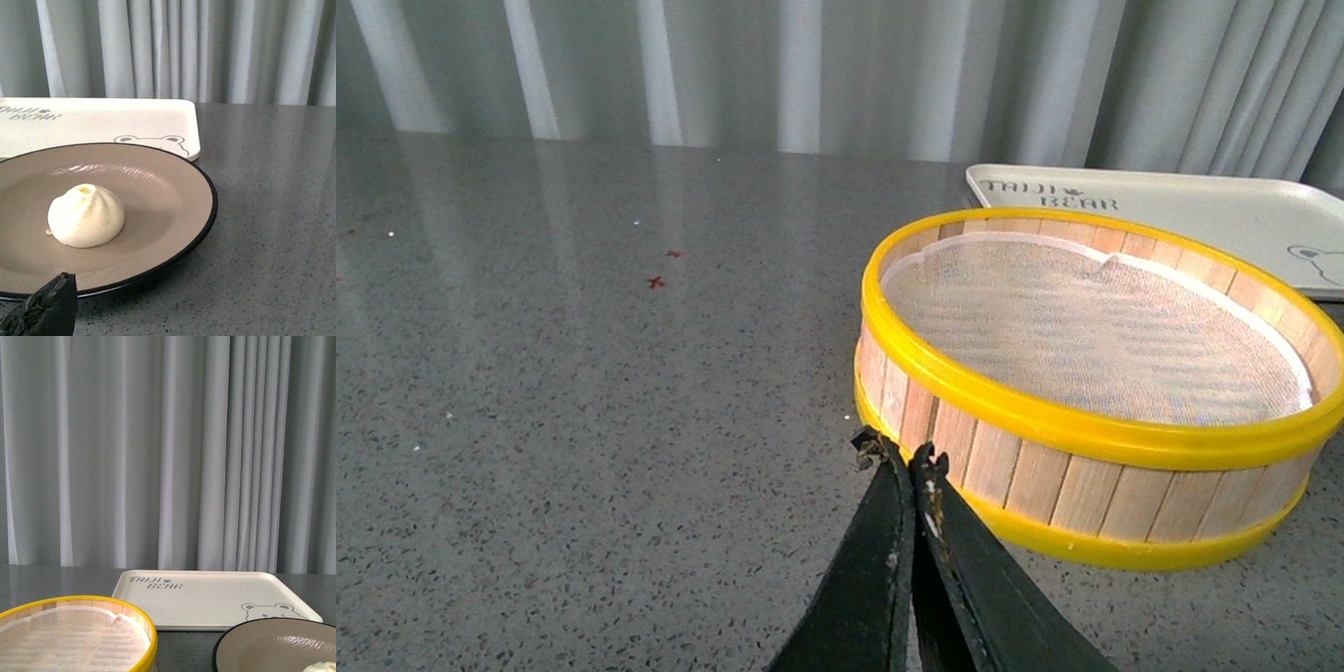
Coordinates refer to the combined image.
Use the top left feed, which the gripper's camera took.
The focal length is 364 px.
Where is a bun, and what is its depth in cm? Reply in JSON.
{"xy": [86, 215], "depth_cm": 26.5}
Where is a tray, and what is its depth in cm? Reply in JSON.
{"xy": [61, 126], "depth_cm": 58.5}
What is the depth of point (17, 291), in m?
0.202
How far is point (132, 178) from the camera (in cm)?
35.8
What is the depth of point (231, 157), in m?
0.489
